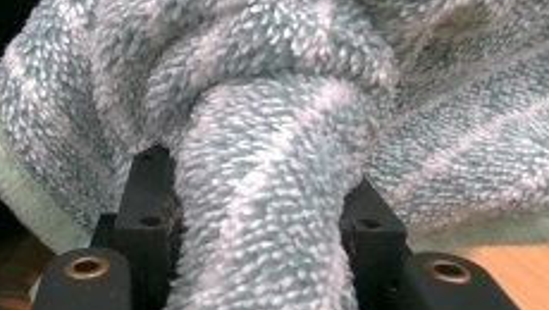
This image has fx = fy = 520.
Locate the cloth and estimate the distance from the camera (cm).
(263,280), 7.1 cm
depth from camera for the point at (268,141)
The depth is 8.2 cm.
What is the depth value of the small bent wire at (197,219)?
The camera can't see the small bent wire from here.
